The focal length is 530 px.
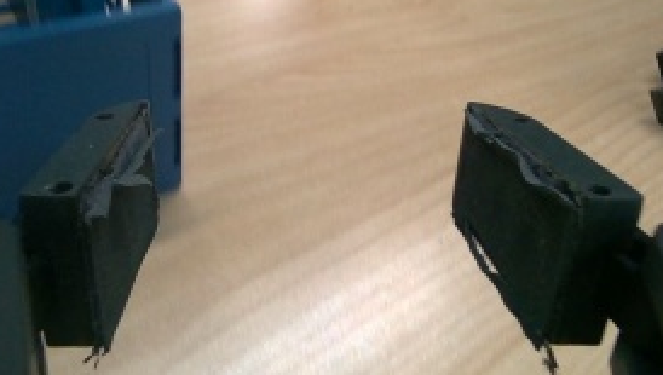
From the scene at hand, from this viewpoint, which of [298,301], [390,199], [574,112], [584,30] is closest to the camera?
[298,301]

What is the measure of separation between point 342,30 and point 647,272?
29.9 centimetres

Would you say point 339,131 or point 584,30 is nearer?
point 339,131

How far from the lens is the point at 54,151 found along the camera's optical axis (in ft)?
0.58

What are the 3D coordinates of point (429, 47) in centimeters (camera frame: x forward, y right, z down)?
(35.2, 6.4, -9.4)

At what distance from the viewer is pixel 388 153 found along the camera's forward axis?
271 millimetres

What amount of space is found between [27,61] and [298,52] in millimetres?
192

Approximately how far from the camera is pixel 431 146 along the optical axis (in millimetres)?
281

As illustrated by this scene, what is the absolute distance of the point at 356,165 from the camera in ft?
0.86

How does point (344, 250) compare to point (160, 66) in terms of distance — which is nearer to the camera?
point (160, 66)

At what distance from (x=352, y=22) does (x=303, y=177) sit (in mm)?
156

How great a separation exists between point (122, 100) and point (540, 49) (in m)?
0.30

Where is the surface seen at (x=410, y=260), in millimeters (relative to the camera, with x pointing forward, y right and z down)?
(227, 32, 30)

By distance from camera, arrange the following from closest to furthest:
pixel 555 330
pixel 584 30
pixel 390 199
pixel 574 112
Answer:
1. pixel 555 330
2. pixel 390 199
3. pixel 574 112
4. pixel 584 30

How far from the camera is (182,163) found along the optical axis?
22.0 centimetres

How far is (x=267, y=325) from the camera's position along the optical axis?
0.19 meters

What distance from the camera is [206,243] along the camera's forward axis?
212 mm

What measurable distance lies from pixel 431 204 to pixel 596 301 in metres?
0.17

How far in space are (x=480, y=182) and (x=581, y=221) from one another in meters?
0.03

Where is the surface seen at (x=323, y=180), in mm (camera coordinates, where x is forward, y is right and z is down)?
(249, -5, -4)

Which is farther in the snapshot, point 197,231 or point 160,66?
point 197,231

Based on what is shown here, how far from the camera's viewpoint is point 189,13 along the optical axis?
332 millimetres

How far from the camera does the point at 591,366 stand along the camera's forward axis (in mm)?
210
